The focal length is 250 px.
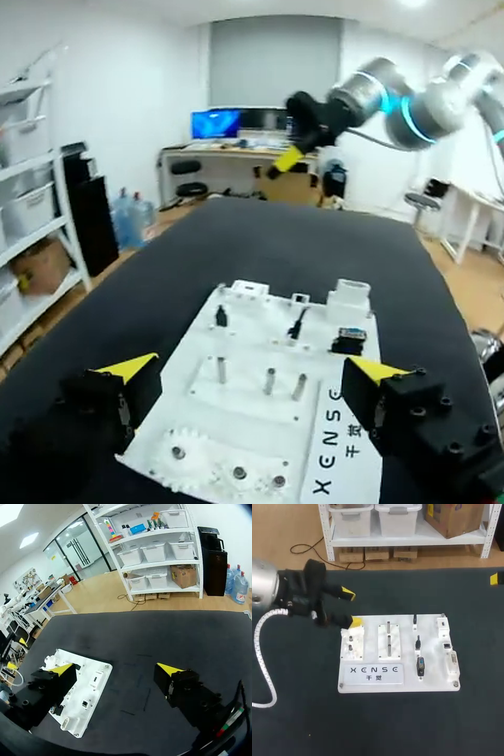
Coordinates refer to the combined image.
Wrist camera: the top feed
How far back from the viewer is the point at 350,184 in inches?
109.37

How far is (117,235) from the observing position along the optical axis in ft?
6.256

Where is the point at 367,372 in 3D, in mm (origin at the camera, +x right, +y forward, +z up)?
(45, 83, -46)

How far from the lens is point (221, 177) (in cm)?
303.3

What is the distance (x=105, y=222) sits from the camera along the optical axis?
1626 mm

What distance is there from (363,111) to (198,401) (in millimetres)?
502

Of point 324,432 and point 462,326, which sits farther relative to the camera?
point 462,326

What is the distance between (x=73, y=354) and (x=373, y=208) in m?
3.124

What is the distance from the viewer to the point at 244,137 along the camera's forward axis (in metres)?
2.905

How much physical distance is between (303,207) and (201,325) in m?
0.602

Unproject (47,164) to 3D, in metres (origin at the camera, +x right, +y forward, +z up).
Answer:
(-1.416, 1.262, 0.640)

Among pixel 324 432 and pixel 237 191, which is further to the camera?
pixel 237 191

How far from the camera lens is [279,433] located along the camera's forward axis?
0.194 m

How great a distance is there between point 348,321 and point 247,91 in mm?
3277

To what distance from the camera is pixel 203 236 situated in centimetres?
59.4

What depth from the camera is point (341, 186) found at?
2533 millimetres

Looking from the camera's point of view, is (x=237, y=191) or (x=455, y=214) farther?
(x=237, y=191)

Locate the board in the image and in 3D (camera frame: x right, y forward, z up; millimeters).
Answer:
(257, 437), at (6, 191, -172)
